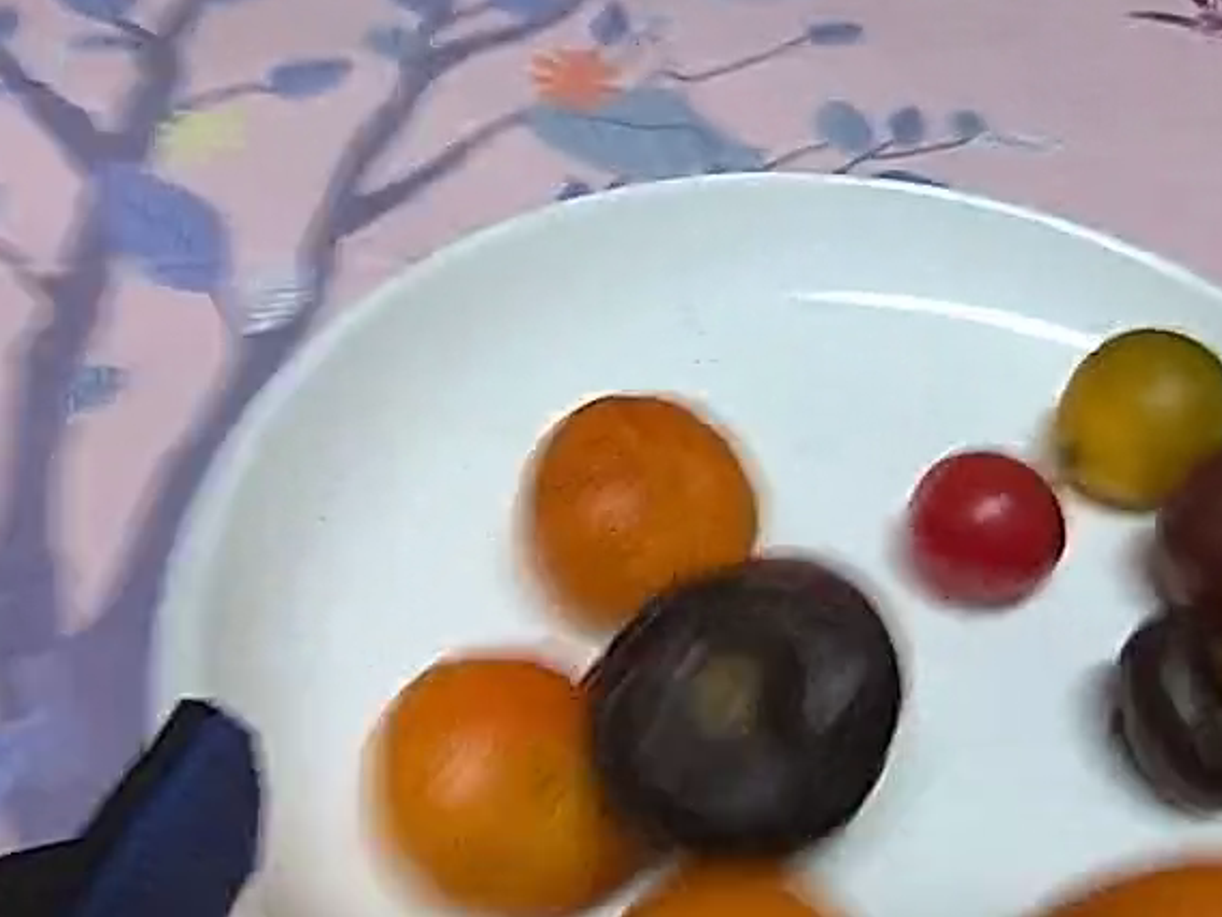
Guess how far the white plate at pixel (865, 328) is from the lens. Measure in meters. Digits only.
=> 0.303
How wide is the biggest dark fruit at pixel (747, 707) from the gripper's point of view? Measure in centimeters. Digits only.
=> 4.4
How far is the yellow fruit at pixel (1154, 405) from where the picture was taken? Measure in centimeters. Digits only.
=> 26.4
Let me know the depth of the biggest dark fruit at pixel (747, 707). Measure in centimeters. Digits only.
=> 17.2
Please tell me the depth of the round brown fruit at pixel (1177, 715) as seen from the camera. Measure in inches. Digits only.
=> 8.4
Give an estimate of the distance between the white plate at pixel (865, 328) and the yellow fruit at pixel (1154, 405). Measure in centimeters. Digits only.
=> 7.1
